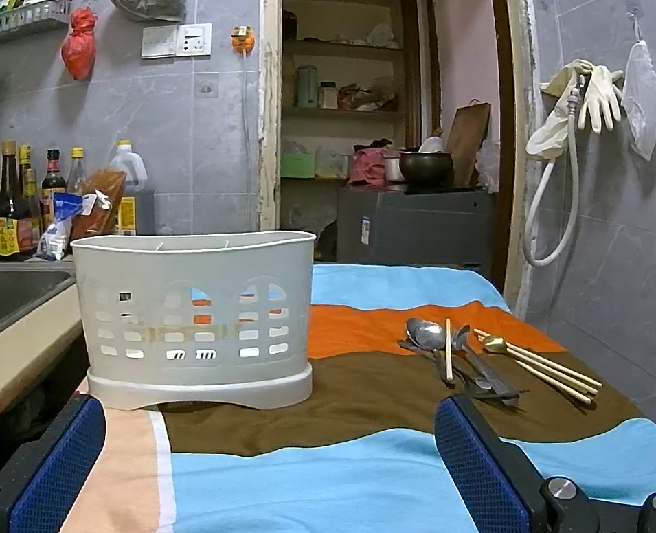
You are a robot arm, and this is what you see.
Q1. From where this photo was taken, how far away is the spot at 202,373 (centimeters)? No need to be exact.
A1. Approx. 29 centimeters.

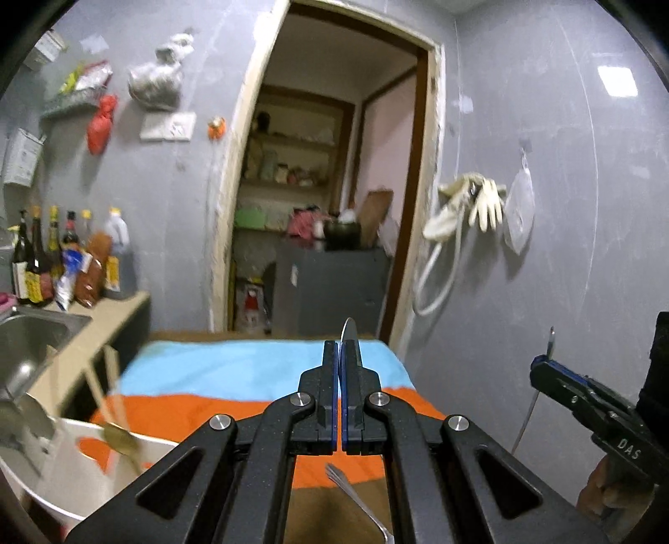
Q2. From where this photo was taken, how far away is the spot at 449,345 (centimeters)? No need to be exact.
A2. Approx. 92 centimeters.

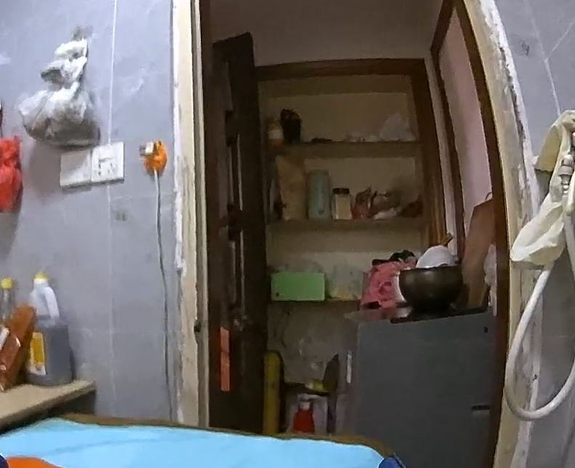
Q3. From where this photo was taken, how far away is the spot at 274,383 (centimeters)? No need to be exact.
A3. Approx. 183 centimeters.

